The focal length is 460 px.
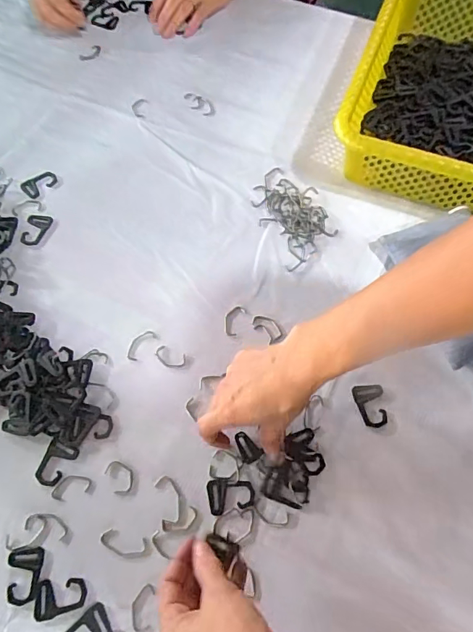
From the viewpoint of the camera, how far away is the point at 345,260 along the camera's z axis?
1.728ft

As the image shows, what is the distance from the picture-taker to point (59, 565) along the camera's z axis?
39.5 centimetres

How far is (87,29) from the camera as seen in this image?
0.679 meters

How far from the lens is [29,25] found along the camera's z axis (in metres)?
0.707

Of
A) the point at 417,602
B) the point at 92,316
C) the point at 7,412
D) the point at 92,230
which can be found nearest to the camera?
the point at 417,602

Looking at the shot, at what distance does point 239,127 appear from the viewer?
612 millimetres

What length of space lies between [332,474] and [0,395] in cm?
33.5

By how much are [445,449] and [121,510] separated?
0.308 metres

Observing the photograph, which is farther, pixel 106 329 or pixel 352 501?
pixel 106 329

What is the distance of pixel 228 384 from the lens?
390mm

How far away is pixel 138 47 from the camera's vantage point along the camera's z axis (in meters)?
0.691

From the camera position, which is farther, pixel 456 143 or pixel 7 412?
pixel 456 143

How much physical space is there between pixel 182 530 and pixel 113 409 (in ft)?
0.433

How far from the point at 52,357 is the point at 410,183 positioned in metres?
0.442

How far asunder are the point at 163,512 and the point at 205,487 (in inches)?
1.72

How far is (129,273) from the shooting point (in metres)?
0.520

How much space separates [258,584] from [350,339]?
0.230 meters

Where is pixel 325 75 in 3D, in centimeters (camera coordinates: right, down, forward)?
(12.7, -34.5, 65.6)

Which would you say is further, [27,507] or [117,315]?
[117,315]

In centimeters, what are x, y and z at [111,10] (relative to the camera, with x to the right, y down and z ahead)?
(-19.6, -47.9, 71.6)

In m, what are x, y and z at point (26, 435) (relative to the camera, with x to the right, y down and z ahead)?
(-0.203, 0.115, 0.442)

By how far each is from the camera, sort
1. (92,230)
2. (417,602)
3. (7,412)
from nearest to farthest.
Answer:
(417,602) < (7,412) < (92,230)

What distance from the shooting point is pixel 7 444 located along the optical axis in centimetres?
43.9
